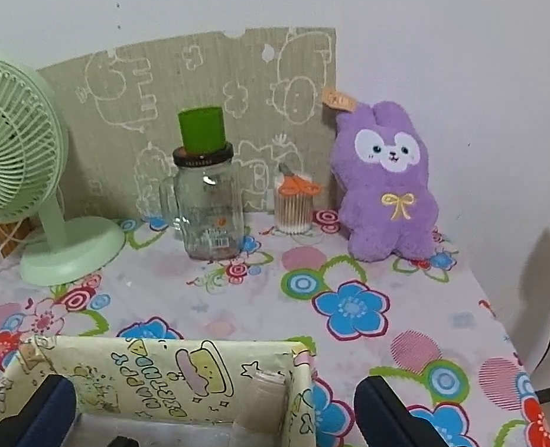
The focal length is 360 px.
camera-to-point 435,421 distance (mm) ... 247
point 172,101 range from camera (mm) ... 504
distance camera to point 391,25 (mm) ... 455
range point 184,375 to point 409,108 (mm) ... 485
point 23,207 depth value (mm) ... 357
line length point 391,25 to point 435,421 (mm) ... 490
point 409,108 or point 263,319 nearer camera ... point 263,319
